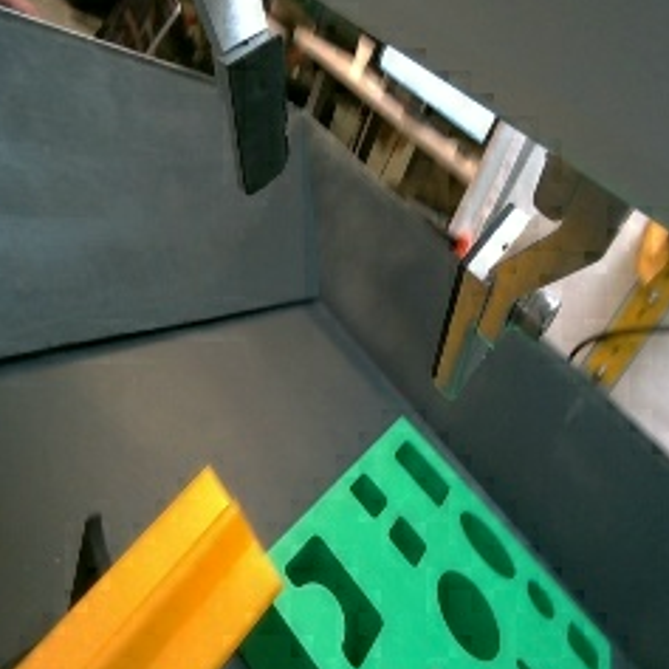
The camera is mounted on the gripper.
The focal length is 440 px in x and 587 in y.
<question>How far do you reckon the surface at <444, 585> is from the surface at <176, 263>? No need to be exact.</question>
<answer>About 34 cm</answer>
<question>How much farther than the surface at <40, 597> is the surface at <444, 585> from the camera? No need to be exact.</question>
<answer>About 10 cm</answer>
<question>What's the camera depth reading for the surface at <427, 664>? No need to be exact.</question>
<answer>About 28 cm</answer>
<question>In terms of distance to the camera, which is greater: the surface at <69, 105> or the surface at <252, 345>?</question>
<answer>The surface at <252, 345></answer>
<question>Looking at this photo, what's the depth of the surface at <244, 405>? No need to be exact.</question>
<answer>About 43 cm</answer>
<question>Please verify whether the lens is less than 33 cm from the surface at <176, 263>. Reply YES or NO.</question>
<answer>NO</answer>
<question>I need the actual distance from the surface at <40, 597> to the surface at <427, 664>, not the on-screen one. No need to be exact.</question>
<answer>About 23 cm</answer>
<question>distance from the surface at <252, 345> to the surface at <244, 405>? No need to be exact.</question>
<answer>About 8 cm</answer>
